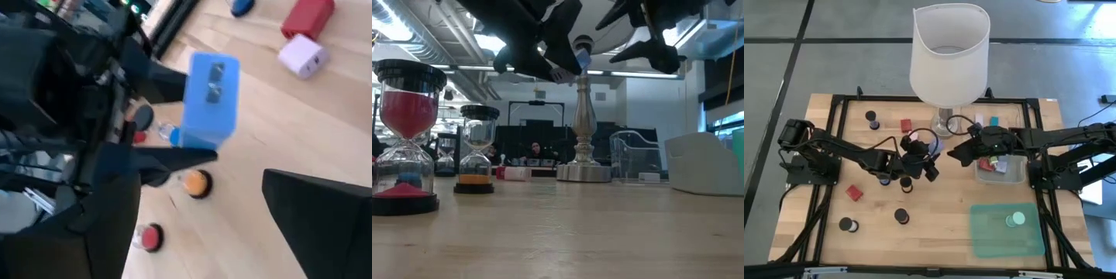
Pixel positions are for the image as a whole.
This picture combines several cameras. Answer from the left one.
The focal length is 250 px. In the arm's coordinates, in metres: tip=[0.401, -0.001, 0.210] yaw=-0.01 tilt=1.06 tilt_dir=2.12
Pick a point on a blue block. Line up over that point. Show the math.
Blue block: at (207, 98)
Going straight down, the gripper lands at: (340, 230)
Error right in the image: about 0.000 m
Error up in the image: about 0.046 m
Image right, in the arm's axes = (cos(yaw), sin(yaw)) = (cos(-0.01), sin(-0.01)) = (1.000, -0.010)
Image up, in the arm's axes = (-sin(yaw), cos(yaw)) = (0.010, 1.000)
Move = error right * image right + error up * image up = 0.000 * (1.000, -0.010) + 0.046 * (0.010, 1.000) = (0.000, 0.046) m
Target = tip + move = (0.401, -0.001) + (0.000, 0.046) = (0.401, 0.045) m
Distance to move = sqrt(0.000^2 + 0.046^2) = 0.046 m
Already lined up (within 0.02 m)? 0.046 >= 0.02, so no
